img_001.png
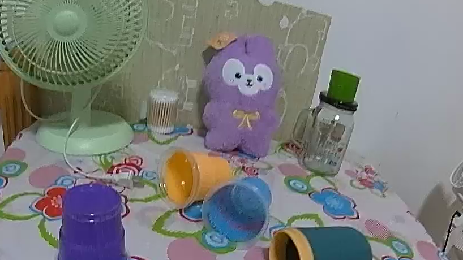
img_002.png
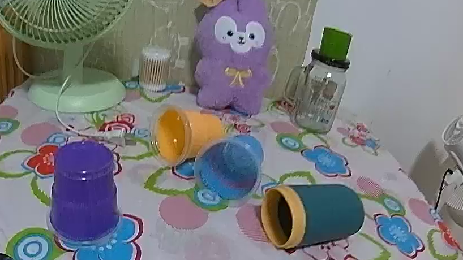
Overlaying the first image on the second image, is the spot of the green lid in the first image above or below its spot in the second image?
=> below
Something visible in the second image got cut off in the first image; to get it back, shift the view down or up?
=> down
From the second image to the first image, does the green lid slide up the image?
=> no
